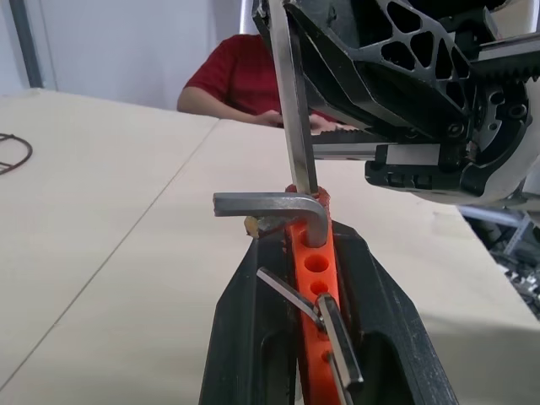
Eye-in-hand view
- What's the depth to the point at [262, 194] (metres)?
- 0.069 m or so.
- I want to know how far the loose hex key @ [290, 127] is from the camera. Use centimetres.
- About 7.3 cm from the camera.
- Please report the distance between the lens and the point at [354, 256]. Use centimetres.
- That's 7.4 cm.
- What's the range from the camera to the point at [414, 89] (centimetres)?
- Maybe 8.1 cm.
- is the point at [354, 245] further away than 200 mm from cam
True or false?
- false
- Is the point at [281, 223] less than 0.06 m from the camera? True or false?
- false
